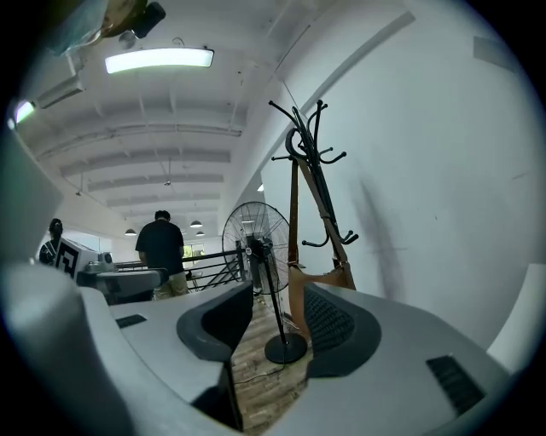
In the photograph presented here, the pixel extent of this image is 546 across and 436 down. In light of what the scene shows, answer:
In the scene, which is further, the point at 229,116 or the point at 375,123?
the point at 229,116

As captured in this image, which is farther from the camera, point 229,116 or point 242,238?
point 229,116

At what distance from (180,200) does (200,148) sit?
2.309 m

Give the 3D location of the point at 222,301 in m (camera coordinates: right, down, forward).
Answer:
(-0.030, 0.047, 0.063)

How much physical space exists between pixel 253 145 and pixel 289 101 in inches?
40.39

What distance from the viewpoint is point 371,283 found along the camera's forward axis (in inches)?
24.61

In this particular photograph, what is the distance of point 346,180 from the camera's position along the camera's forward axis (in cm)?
76.0

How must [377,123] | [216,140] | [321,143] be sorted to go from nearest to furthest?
1. [377,123]
2. [321,143]
3. [216,140]

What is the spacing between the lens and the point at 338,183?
0.818m

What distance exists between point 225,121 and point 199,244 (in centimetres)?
431.4

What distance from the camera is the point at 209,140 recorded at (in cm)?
269.9

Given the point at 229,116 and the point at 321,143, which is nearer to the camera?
the point at 321,143

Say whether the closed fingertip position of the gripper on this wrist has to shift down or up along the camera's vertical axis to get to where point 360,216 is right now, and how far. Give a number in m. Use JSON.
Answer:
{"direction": "up", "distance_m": 0.066}

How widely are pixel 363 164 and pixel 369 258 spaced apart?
561mm

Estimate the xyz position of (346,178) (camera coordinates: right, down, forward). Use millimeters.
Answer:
(473, -266, 759)

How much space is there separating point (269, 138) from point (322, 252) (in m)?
1.519

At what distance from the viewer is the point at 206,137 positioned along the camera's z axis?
8.494 feet

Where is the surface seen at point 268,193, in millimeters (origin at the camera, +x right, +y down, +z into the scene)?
(-84, -346, 1744)

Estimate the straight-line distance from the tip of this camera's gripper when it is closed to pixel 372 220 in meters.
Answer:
0.775

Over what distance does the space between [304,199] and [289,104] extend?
3.513ft

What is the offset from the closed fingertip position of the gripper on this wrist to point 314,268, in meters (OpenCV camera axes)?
(0.351, 0.377, 0.937)

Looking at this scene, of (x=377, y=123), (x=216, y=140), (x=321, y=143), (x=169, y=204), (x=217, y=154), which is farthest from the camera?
(x=169, y=204)

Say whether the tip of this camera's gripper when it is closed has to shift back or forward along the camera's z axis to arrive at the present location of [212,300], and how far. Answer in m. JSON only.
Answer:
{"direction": "back", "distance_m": 0.044}

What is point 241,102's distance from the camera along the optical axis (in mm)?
1986

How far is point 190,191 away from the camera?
4.118 metres

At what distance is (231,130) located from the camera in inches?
96.20

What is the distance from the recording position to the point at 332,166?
33.38 inches
